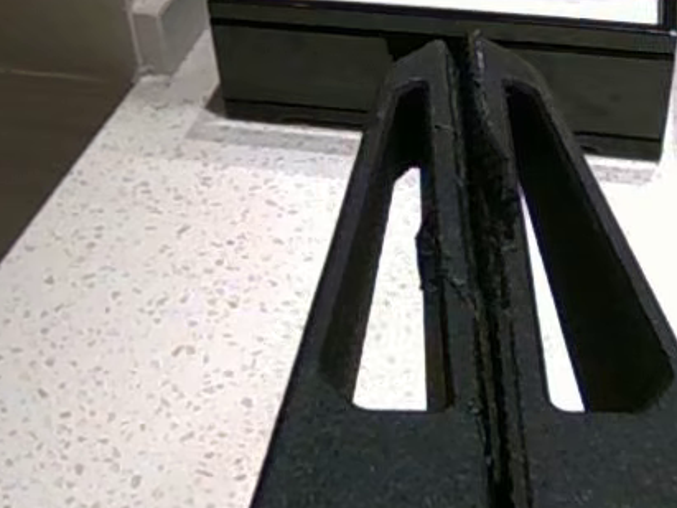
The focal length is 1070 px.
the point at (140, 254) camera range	47.0 cm
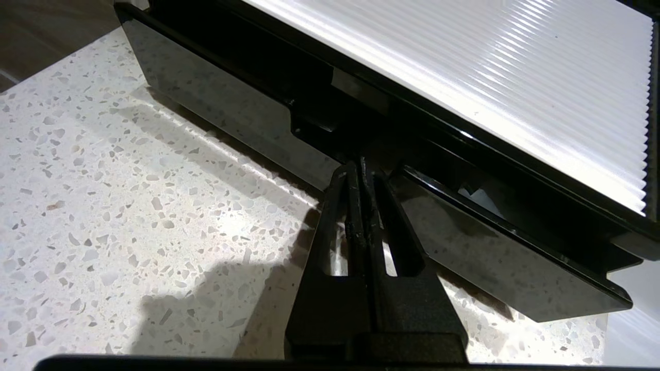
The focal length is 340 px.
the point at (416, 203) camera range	12.6 cm
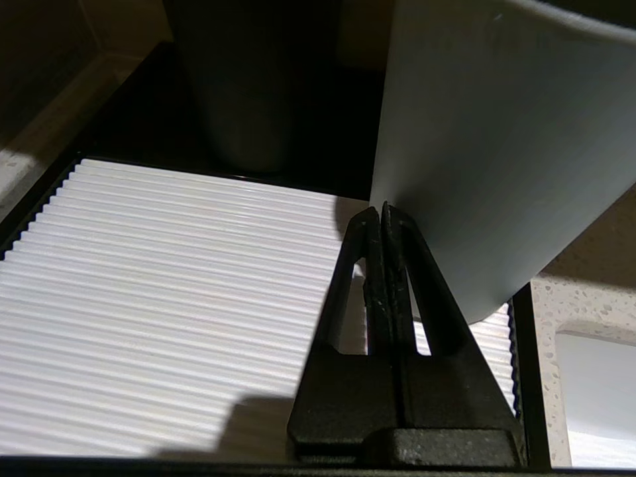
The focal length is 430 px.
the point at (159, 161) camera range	20.8 cm
